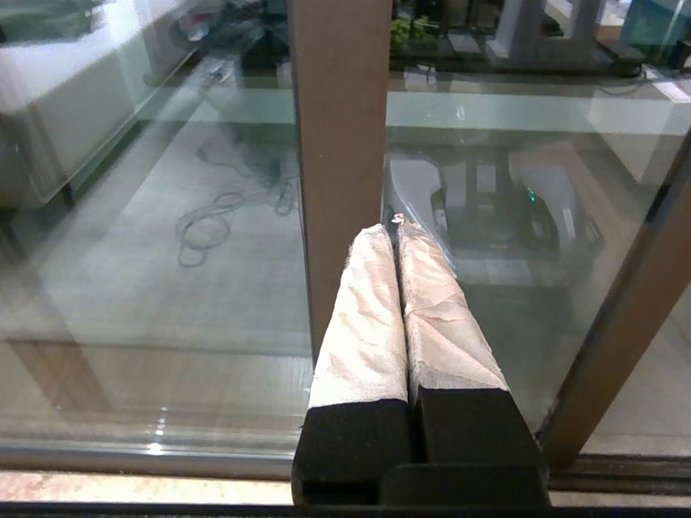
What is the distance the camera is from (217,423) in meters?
0.959

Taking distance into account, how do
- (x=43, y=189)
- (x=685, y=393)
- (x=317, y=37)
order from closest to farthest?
(x=317, y=37), (x=43, y=189), (x=685, y=393)

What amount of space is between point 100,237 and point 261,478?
25.73 inches

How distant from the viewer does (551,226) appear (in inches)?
23.11

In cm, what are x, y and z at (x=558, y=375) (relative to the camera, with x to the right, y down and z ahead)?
(37.7, 20.7, 81.4)

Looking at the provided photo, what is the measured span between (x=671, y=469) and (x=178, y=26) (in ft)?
4.055

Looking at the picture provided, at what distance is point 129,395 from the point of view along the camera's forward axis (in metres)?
0.895

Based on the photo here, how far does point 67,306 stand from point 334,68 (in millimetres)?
567

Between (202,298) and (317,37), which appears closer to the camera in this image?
(317,37)

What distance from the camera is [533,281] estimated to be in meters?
0.657

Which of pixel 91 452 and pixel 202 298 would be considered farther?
pixel 91 452

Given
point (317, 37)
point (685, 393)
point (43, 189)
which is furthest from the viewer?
point (685, 393)

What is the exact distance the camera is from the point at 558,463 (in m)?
0.995

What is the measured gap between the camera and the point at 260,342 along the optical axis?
757mm

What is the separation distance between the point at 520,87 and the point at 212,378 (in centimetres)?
68.0

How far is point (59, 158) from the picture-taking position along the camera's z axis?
530mm

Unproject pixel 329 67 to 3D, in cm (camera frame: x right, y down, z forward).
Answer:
(-1.4, -16.8, 41.1)

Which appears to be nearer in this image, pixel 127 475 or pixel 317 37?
pixel 317 37

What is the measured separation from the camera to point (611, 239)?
1.947 ft

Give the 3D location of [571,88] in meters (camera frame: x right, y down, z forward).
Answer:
(0.226, -0.171, 0.464)

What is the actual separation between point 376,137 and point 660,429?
939mm

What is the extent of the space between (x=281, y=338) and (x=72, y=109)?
1.390 feet

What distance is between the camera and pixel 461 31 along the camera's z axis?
1.411 ft
